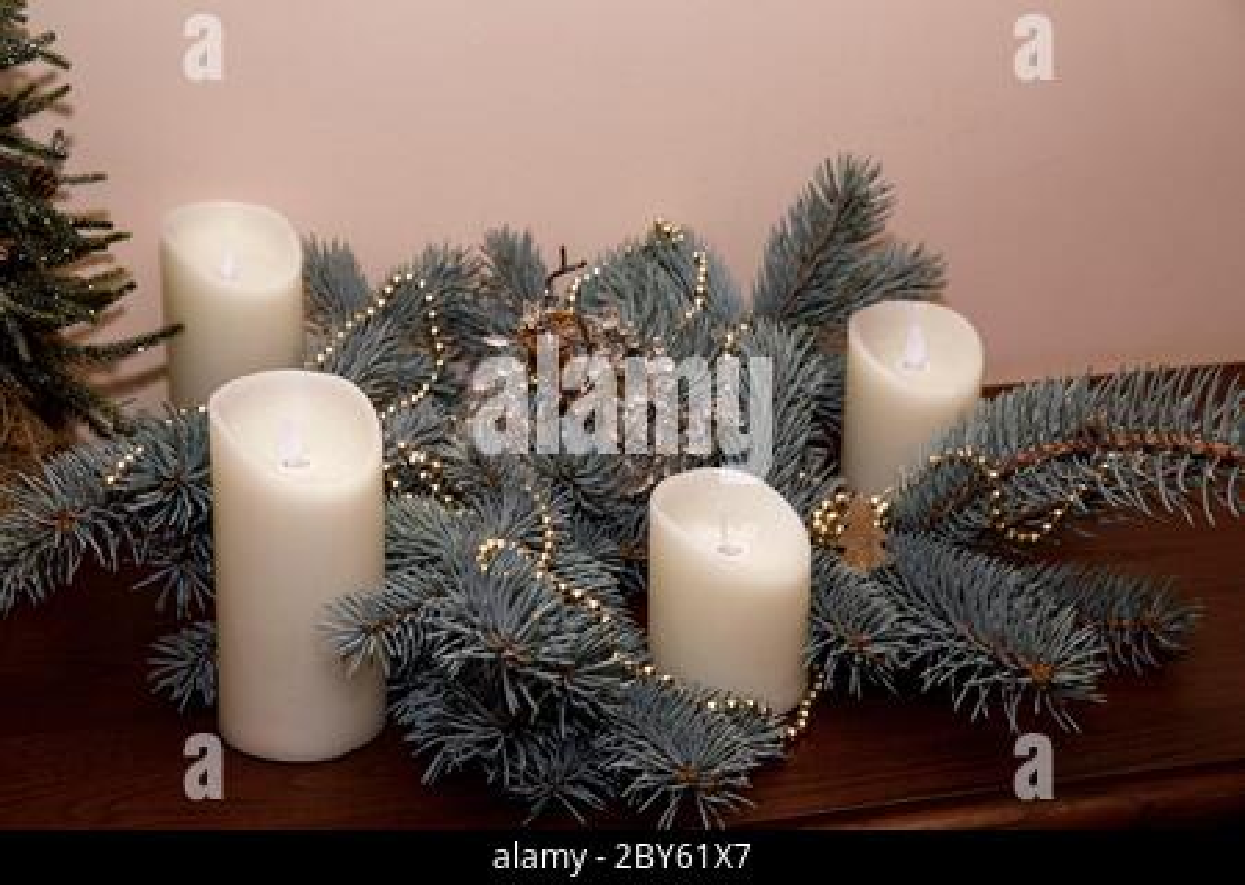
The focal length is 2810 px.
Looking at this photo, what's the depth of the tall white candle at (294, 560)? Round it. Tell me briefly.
Close to 4 ft.

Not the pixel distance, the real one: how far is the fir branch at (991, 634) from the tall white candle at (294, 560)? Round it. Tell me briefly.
Close to 1 ft.

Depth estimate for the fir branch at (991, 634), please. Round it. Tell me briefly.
The depth is 4 ft.

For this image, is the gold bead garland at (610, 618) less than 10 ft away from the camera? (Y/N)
Y.

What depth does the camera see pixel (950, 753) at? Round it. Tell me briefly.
That's 4 ft.

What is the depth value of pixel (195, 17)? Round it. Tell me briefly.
I'd say 5 ft.

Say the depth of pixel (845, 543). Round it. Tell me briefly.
I'd say 4 ft.

